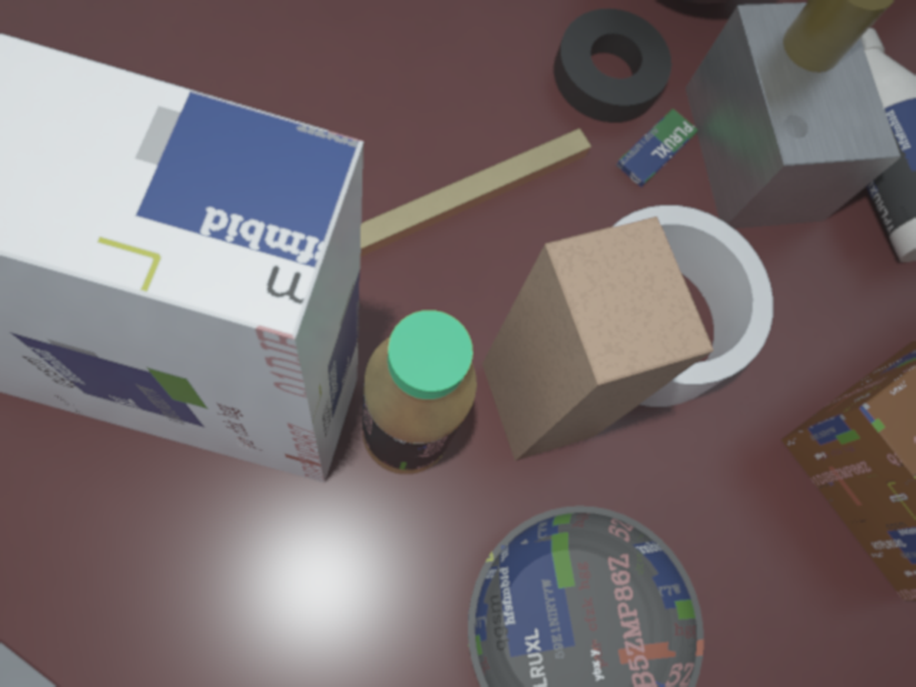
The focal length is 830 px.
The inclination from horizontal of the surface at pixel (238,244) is 0 degrees.
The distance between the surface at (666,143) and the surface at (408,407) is 10.7 in.
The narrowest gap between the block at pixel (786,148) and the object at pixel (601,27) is 0.6 in.
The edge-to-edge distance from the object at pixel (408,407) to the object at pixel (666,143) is 7.1 in.
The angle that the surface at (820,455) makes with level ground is 90 degrees.
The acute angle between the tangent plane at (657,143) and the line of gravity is 90 degrees.
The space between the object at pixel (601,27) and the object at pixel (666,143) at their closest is 0.4 in.
